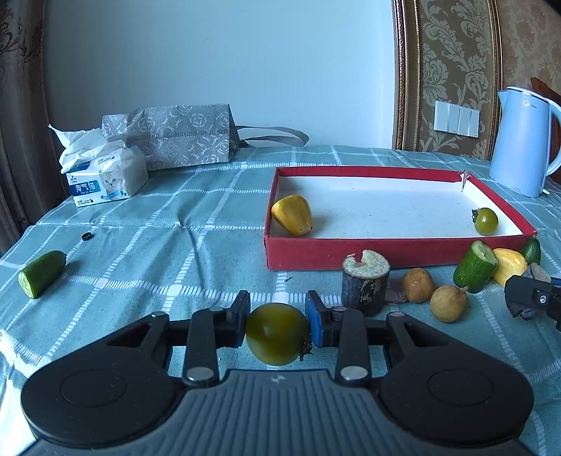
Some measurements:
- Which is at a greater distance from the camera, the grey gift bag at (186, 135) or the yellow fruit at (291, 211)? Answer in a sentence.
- Comparing the yellow fruit at (291, 211) and the grey gift bag at (186, 135), the more distant object is the grey gift bag.
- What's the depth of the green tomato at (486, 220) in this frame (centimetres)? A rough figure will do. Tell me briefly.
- The green tomato at (486, 220) is at a depth of 24cm.
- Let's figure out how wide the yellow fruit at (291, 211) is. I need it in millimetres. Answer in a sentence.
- The width across the yellow fruit at (291, 211) works out to 43mm.
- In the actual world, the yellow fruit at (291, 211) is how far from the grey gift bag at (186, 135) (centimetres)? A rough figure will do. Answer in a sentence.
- In the real scene, the yellow fruit at (291, 211) and the grey gift bag at (186, 135) are separated by 34cm, point to point.
